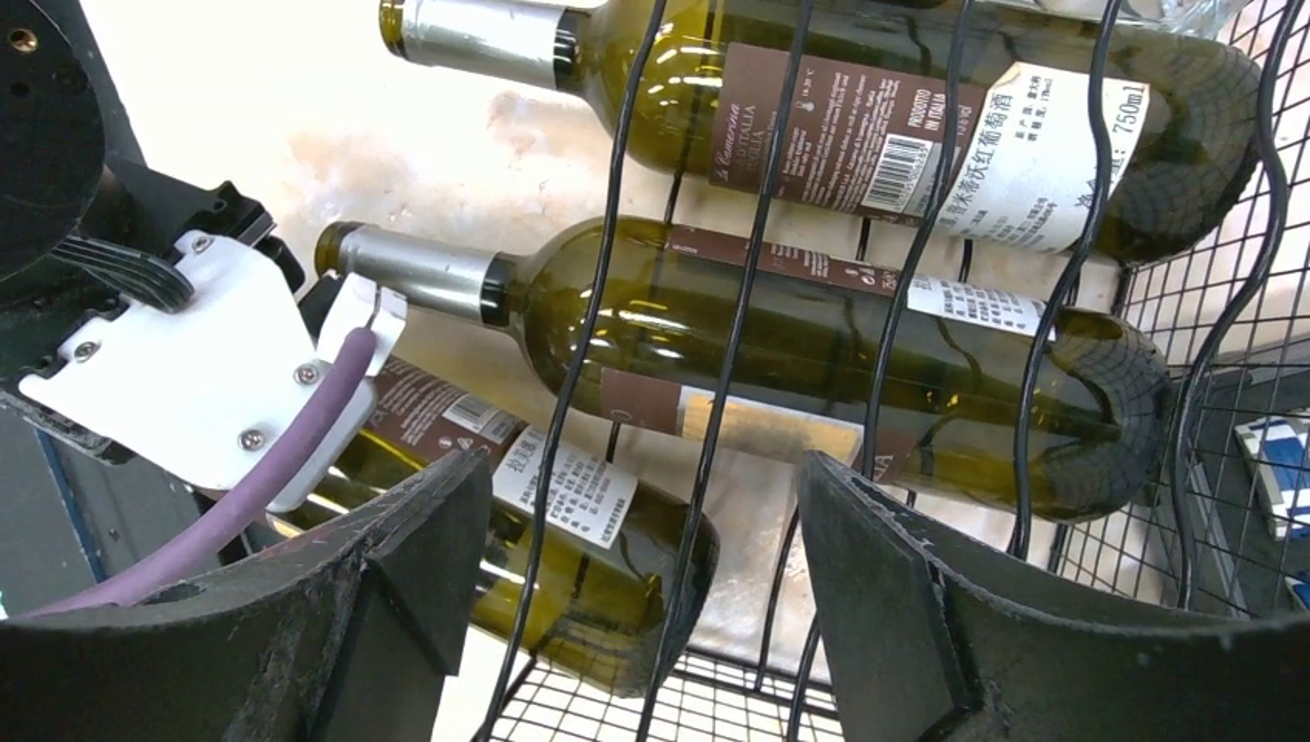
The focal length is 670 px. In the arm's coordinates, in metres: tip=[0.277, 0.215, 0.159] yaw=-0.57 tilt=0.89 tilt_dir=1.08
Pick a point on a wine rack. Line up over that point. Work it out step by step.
Wine rack: pixel (725, 699)
Going straight down, the gripper lands at: (666, 440)
Error right in the picture: about 0.022 m
Error up in the picture: about -0.119 m
Picture right, in the arm's axes = (cos(yaw), sin(yaw)) = (cos(-0.57), sin(-0.57)) = (0.842, -0.540)
Picture up, in the arm's axes = (-sin(yaw), cos(yaw)) = (0.540, 0.842)
Move = error right * picture right + error up * picture up = 0.022 * (0.842, -0.540) + (-0.119) * (0.540, 0.842) = (-0.046, -0.112) m
Goal = tip + move = (0.277, 0.215) + (-0.046, -0.112) = (0.231, 0.103) m
Length of the move = sqrt((-0.046)^2 + (-0.112)^2) = 0.121 m
Lined up already (within 0.02 m)? 0.121 >= 0.02, so no
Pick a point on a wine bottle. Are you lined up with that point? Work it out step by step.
Wine bottle: pixel (821, 300)
Going straight down, the gripper lands at: (666, 440)
Error right in the picture: about 0.051 m
Error up in the picture: about 0.047 m
Picture right, in the arm's axes = (cos(yaw), sin(yaw)) = (cos(-0.57), sin(-0.57)) = (0.842, -0.540)
Picture up, in the arm's axes = (-sin(yaw), cos(yaw)) = (0.540, 0.842)
Move = error right * picture right + error up * picture up = 0.051 * (0.842, -0.540) + 0.047 * (0.540, 0.842) = (0.068, 0.012) m
Goal = tip + move = (0.277, 0.215) + (0.068, 0.012) = (0.345, 0.227) m
Length of the move = sqrt(0.068^2 + 0.012^2) = 0.069 m
Lined up (within 0.02 m)? 0.069 >= 0.02, so no
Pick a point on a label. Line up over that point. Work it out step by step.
Label: pixel (434, 421)
Going straight down, the gripper lands at: (666, 440)
Error right in the picture: about -0.074 m
Error up in the picture: about 0.007 m
Picture right, in the arm's axes = (cos(yaw), sin(yaw)) = (cos(-0.57), sin(-0.57)) = (0.842, -0.540)
Picture up, in the arm's axes = (-sin(yaw), cos(yaw)) = (0.540, 0.842)
Move = error right * picture right + error up * picture up = -0.074 * (0.842, -0.540) + 0.007 * (0.540, 0.842) = (-0.059, 0.046) m
Goal = tip + move = (0.277, 0.215) + (-0.059, 0.046) = (0.218, 0.261) m
Length of the move = sqrt((-0.059)^2 + 0.046^2) = 0.075 m
Lined up already (within 0.02 m)? 0.075 >= 0.02, so no
